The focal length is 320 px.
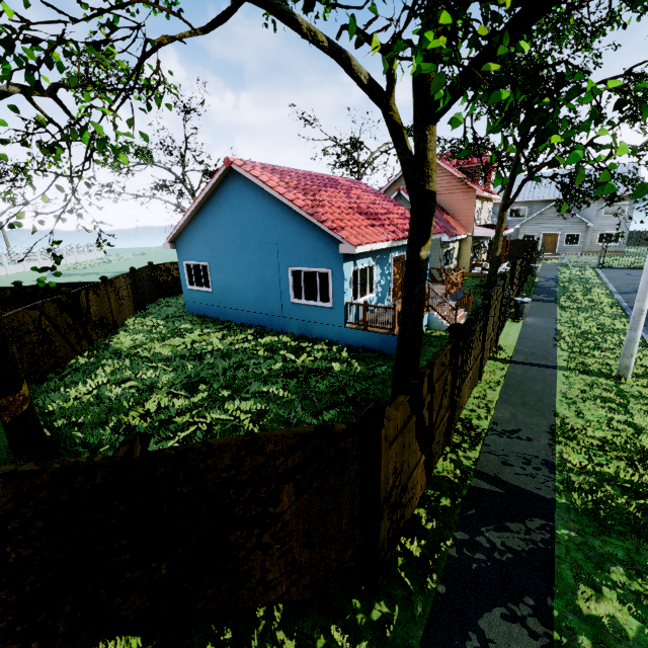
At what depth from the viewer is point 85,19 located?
356 cm

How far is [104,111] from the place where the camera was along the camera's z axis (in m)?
3.19

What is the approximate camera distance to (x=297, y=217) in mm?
11828

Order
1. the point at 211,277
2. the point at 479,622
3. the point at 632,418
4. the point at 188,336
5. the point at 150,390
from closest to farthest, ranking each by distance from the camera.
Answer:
1. the point at 479,622
2. the point at 632,418
3. the point at 150,390
4. the point at 188,336
5. the point at 211,277

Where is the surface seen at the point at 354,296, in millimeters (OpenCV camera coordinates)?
(1171, -1055, 12281)

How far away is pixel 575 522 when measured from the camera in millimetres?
5008

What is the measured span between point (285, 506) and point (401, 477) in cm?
166

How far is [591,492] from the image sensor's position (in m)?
5.55

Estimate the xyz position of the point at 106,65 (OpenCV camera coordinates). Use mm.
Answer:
(-6509, -7754, 9711)

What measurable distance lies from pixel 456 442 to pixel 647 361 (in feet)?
27.7

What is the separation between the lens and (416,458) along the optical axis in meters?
4.86

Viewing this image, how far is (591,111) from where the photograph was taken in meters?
2.15

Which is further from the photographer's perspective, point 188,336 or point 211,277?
point 211,277

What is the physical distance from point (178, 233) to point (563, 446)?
16849 mm

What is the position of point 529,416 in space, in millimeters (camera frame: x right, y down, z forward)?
(4860, 2196, 7680)

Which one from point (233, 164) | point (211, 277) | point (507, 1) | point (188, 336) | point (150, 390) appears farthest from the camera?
point (211, 277)

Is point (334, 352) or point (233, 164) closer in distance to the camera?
point (334, 352)

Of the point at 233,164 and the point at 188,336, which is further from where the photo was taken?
the point at 188,336

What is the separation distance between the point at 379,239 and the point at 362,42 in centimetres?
978

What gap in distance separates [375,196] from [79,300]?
14732 millimetres

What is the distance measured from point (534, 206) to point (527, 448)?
41.3 metres

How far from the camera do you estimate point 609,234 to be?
116 ft

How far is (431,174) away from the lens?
6.05m
